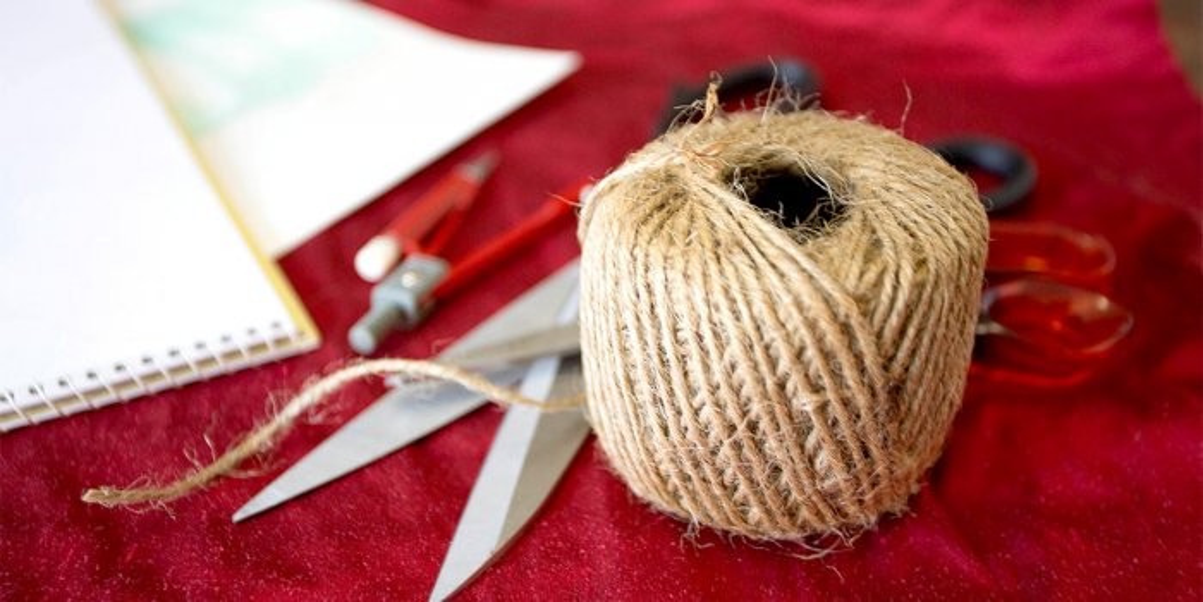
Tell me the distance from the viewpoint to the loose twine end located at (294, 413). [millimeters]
270 millimetres
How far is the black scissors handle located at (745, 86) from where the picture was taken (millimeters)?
355 millimetres
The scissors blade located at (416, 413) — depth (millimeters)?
275 millimetres
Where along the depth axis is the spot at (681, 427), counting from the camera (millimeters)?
229 millimetres
